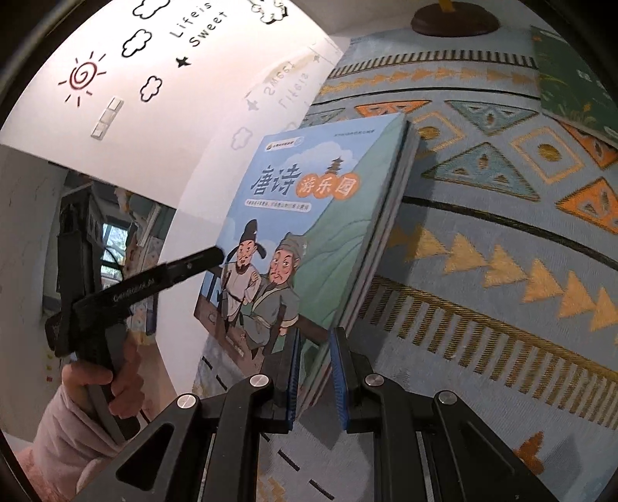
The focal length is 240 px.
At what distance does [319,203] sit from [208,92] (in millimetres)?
1509

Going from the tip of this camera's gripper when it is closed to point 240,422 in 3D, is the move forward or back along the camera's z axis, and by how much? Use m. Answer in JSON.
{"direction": "back", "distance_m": 0.074}

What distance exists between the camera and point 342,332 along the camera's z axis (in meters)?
0.116

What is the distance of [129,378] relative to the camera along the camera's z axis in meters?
0.146

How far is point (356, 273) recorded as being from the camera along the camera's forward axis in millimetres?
133

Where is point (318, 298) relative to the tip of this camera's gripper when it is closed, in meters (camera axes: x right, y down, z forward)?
(0.003, -0.021, 0.011)

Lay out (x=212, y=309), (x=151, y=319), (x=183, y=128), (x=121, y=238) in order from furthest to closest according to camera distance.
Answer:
1. (x=121, y=238)
2. (x=183, y=128)
3. (x=151, y=319)
4. (x=212, y=309)

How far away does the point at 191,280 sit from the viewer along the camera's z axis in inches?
13.76

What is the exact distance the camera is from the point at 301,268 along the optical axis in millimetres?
154

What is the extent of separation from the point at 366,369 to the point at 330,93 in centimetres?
31.2

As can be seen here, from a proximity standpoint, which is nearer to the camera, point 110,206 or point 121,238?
point 110,206

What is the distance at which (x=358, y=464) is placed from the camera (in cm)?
12.2

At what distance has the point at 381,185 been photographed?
0.129 metres

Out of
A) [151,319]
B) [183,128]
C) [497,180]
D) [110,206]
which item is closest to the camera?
[497,180]

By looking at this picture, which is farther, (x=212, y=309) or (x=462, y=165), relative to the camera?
(x=212, y=309)

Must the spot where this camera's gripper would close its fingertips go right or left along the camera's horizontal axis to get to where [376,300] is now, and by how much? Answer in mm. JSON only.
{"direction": "right", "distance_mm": 42}

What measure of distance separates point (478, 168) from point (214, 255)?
0.223 m

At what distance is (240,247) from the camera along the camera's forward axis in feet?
0.676

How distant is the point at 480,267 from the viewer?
0.111 m

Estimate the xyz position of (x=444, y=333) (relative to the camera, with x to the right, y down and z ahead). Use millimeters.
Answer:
(76, 34, 117)

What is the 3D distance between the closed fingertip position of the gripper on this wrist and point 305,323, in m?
0.014

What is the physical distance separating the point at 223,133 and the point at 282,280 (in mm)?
507

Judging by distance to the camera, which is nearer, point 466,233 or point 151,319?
point 466,233

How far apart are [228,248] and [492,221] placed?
21.7 cm

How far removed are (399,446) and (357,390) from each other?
0.028 metres

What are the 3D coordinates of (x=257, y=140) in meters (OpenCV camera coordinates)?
(-0.086, -0.213, 0.332)

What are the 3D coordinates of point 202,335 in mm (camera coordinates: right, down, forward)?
(-143, 83, 287)
